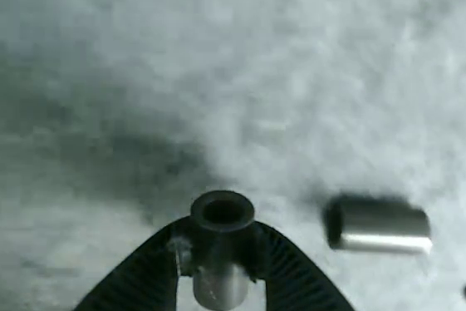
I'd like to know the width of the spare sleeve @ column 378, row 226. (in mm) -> 19
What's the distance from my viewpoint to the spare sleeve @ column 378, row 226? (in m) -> 0.128
